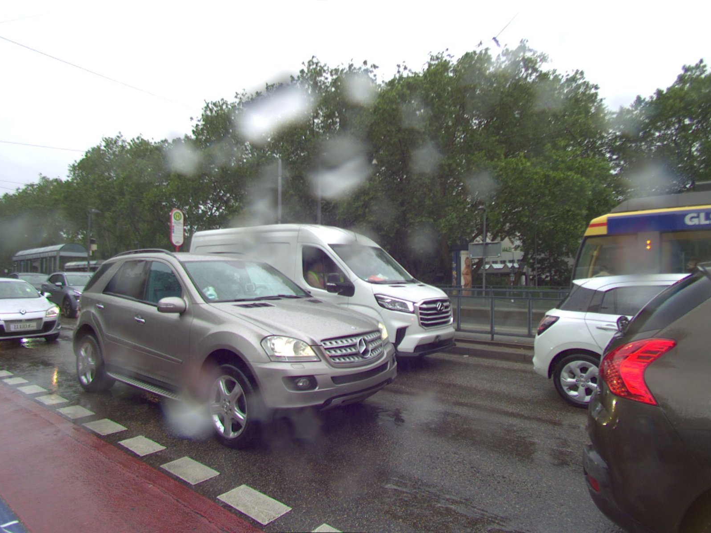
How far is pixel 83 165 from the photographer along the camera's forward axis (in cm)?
5890

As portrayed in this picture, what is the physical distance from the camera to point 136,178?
164ft

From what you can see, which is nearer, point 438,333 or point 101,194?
point 438,333

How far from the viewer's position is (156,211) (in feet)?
188

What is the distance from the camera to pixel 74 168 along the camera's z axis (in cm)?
6889

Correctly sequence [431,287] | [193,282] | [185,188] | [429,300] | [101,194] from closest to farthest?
[193,282], [429,300], [431,287], [185,188], [101,194]

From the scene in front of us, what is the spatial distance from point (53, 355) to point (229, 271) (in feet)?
18.4

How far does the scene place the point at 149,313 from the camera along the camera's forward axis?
4.43 metres

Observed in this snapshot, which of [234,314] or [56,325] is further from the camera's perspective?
[56,325]

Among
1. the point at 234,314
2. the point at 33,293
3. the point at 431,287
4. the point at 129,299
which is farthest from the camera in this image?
the point at 33,293

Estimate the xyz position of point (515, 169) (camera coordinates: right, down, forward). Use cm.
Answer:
(1070, -636, 3056)

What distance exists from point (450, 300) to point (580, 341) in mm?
2540

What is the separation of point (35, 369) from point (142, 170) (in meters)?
47.4

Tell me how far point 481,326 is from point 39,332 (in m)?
9.92

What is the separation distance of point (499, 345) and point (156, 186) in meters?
58.6

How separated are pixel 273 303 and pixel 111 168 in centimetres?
6775

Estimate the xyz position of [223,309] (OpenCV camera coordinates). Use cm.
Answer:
(-119, 38, 393)

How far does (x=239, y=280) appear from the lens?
5.09m

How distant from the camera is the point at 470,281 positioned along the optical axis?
34.6 meters

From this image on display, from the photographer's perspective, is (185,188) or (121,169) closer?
(185,188)

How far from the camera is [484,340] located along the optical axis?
897 centimetres

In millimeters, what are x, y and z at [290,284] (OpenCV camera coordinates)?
(-823, 228, 5544)

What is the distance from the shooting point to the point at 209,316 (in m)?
3.98
